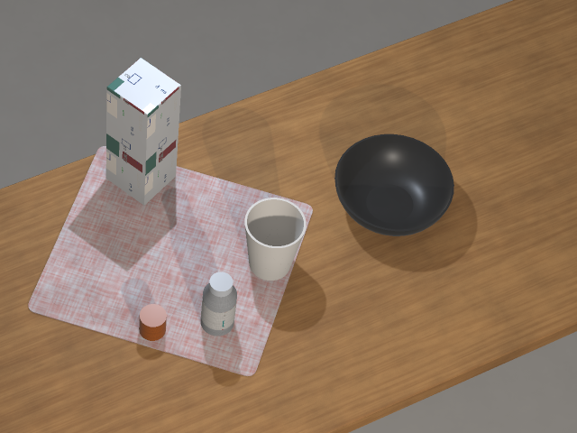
So how far away from us is the bottle @ (218, 305) in this picture?
Looks like 2.41 meters.
I want to know how far the bowl @ (394, 184) is from the camera.
Estimated at 2.64 meters.
please estimate depth for the box @ (142, 130)
Approximately 2.45 meters.
If I'm looking through this camera, how far away is the cup @ (273, 236)?
Approximately 2.54 meters.
Compared to the point at (140, 141), how much farther from the lens is the point at (109, 78)?
Looks like 1.30 meters.
the depth at the point at (94, 148)?
Approximately 3.67 meters.
Farther one, the point at (40, 168) or the point at (273, 244)?
the point at (40, 168)
